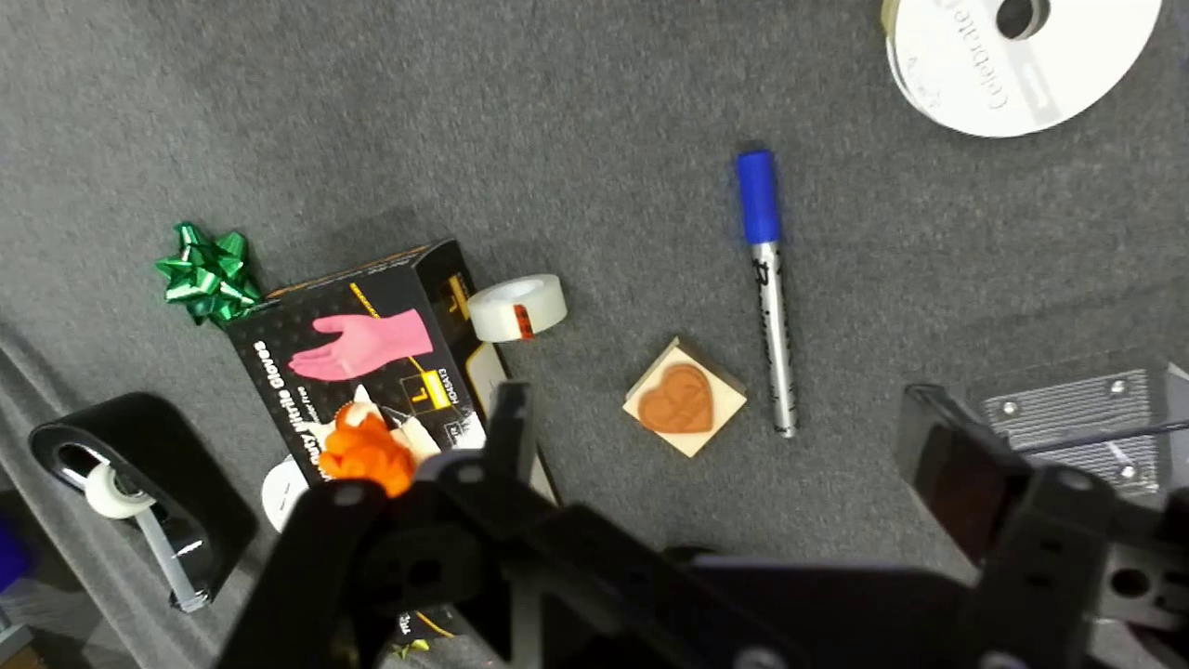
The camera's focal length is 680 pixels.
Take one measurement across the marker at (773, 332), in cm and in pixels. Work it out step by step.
Physical size: about 16.4 cm
Endpoints: (753, 150), (786, 437)
Size in the image = sqrt((786 - 753)^2 + (437 - 150)^2) = 289 px
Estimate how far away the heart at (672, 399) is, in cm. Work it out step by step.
Physical size: about 4.1 cm
Endpoints: (641, 399), (712, 399)
Size in the image = 712 - 641 = 71 px
Depth = focal length * physical size / size in the image = 680 * 4.1 / 71 = 39.3 cm
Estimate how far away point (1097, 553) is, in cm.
8.9
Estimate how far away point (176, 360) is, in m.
0.49
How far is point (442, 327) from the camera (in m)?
0.37
